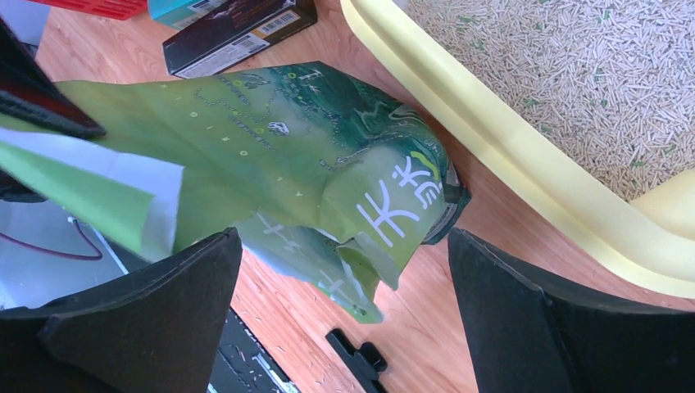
In a straight line, how far is the litter box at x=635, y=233 from the fingertips?
Options: 60 centimetres | 18 centimetres | 32 centimetres | 109 centimetres
18 centimetres

Determine if the end effector, advanced 10 centimetres along its pointing direction, would still be short of the green bag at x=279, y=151.
Options: Yes | No
No

how much to nudge the hand left or right for the green bag
Options: left: 3 centimetres | right: 3 centimetres
left: 3 centimetres

